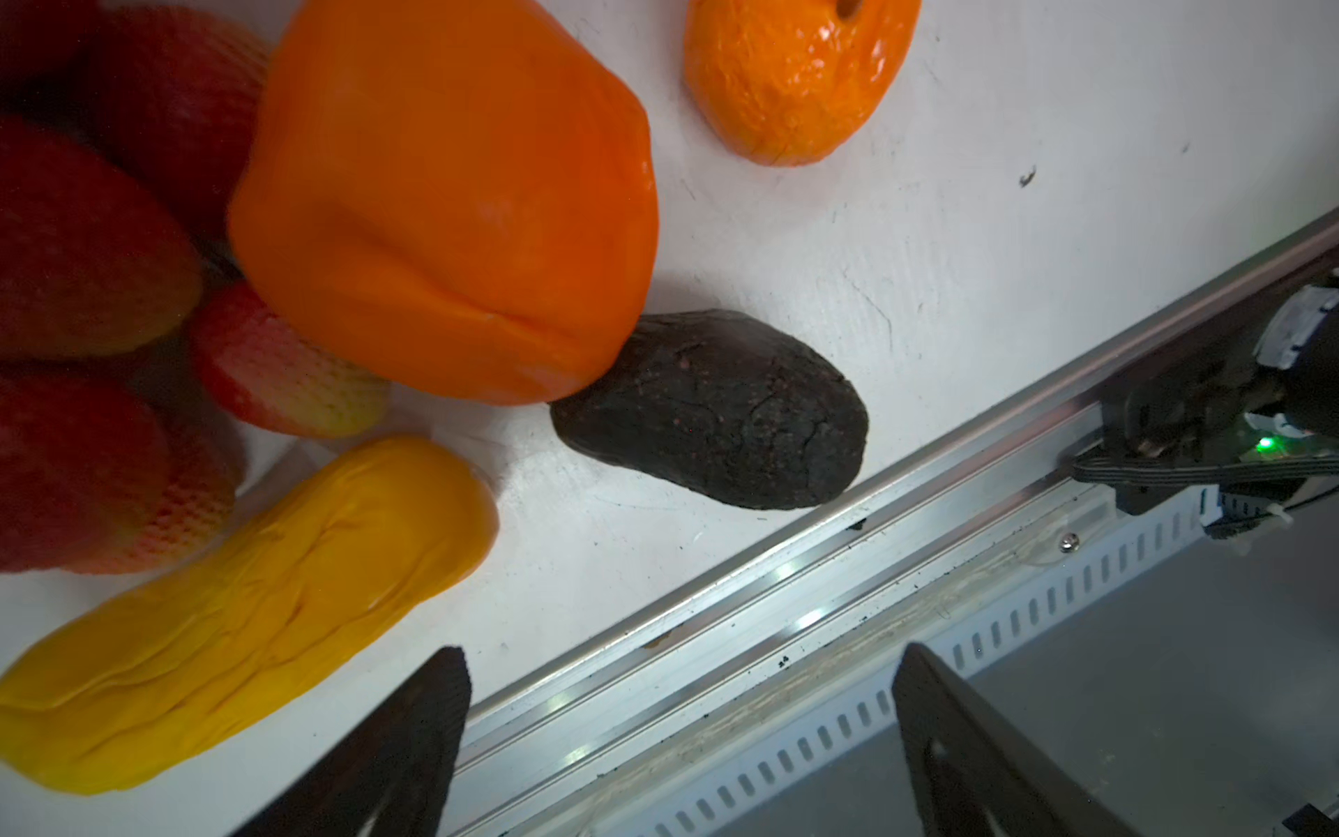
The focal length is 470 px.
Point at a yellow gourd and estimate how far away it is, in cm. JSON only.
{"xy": [202, 649], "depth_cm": 10.9}
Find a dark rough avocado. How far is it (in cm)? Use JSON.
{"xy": [718, 408], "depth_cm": 11.7}
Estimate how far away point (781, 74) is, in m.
0.105
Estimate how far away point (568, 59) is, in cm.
7.4
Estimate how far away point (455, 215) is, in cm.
6.7
